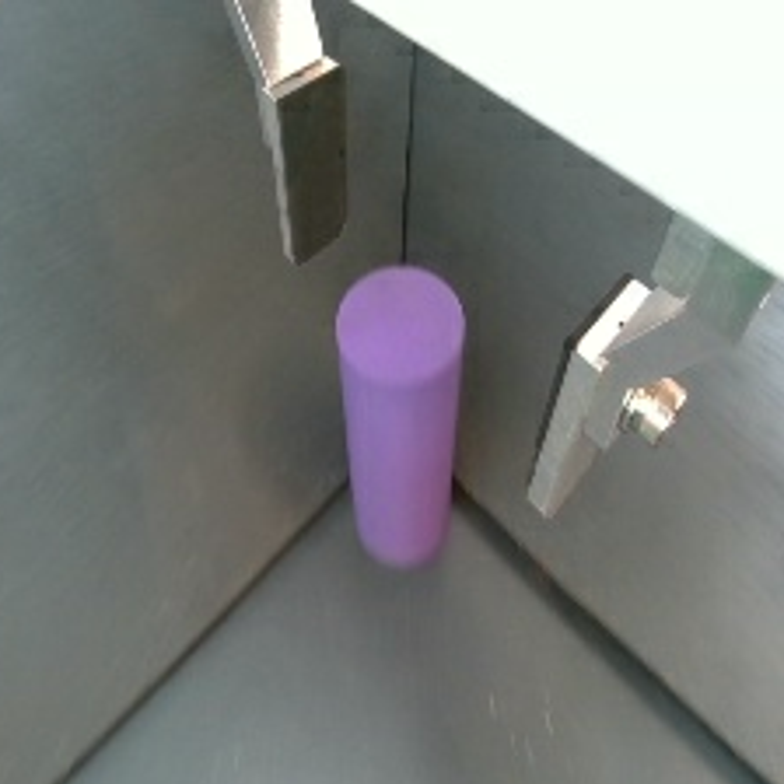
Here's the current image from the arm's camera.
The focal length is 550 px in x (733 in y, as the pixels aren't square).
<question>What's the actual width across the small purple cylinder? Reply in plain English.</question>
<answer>I'd put it at 4.4 centimetres.</answer>
